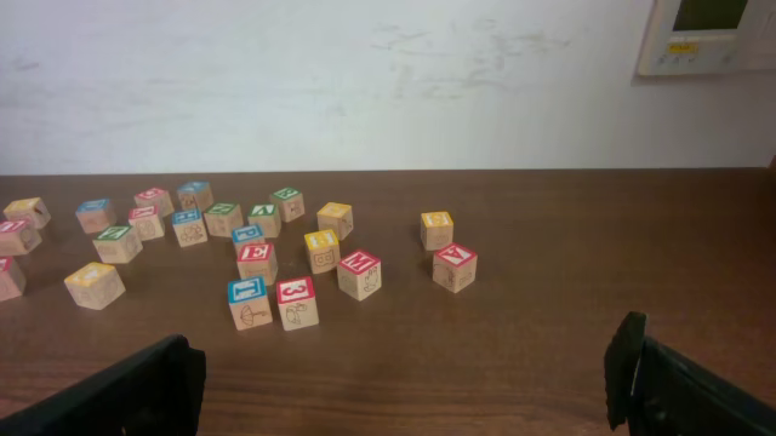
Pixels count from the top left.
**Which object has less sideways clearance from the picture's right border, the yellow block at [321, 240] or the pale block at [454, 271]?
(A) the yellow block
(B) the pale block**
(B) the pale block

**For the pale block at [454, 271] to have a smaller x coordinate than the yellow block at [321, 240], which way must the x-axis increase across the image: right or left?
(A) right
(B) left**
(B) left

